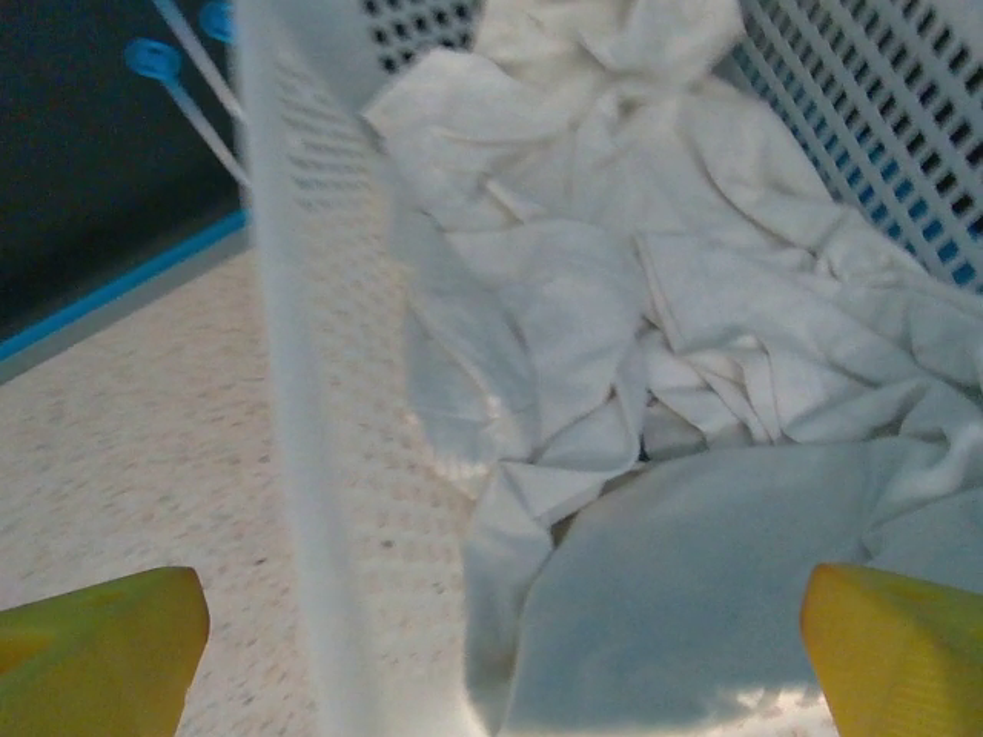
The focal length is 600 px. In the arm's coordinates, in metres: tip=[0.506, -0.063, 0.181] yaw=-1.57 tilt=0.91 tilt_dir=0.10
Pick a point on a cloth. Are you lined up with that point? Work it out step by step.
Cloth: pixel (661, 280)
Going straight down, the gripper lands at: (543, 629)
Error right in the picture ~ 0.059 m
Error up in the picture ~ 0.152 m
Picture right, in the arm's axes = (cos(yaw), sin(yaw)) = (cos(-1.57), sin(-1.57)) = (0.001, -1.000)
Picture up, in the arm's axes = (-sin(yaw), cos(yaw)) = (1.000, 0.001)
Move = error right * picture right + error up * picture up = 0.059 * (0.001, -1.000) + 0.152 * (1.000, 0.001) = (0.152, -0.059) m
Goal = tip + move = (0.506, -0.063) + (0.152, -0.059) = (0.658, -0.122) m
Distance to move = sqrt(0.152**2 + (-0.059)**2) = 0.163 m
Lined up (within 0.02 m)? 0.163 >= 0.02, so no
